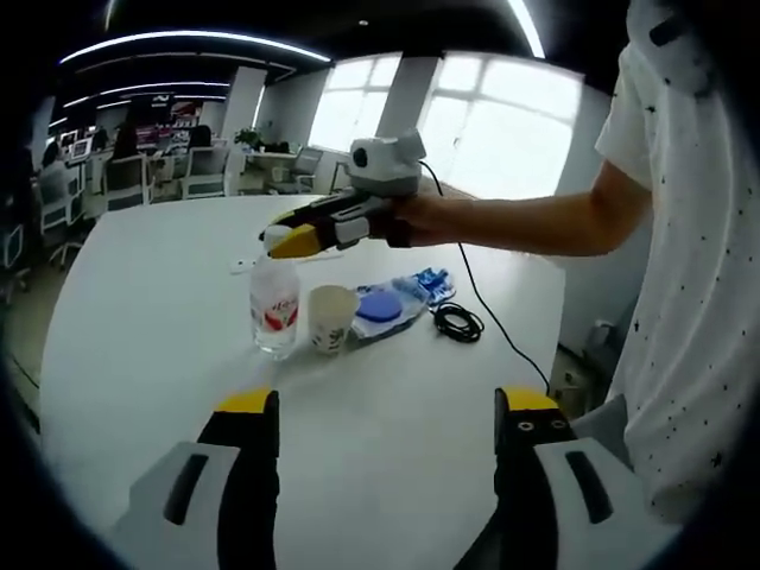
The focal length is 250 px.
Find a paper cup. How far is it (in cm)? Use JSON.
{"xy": [331, 318], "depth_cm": 30.7}
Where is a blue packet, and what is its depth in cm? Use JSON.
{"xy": [386, 308], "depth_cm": 46.3}
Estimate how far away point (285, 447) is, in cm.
20.4
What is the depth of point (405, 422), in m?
0.28
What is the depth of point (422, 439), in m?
0.26
